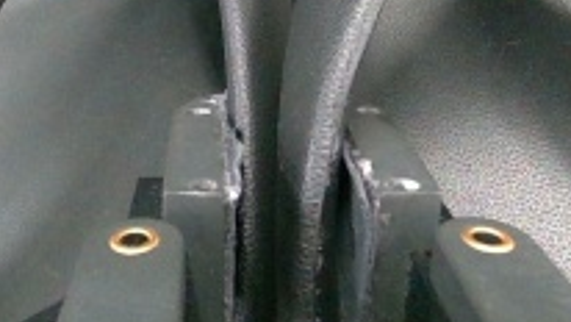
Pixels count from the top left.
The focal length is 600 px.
what depth is the spot at (417, 256) at
A. 78 millimetres
B. 135 millimetres
Answer:
A.
what depth is the spot at (206, 176) at
A. 25 millimetres
B. 80 millimetres
C. 37 millimetres
D. 54 millimetres
Answer:
B.
what depth is the spot at (486, 176) at
A. 55 millimetres
B. 114 millimetres
Answer:
B.
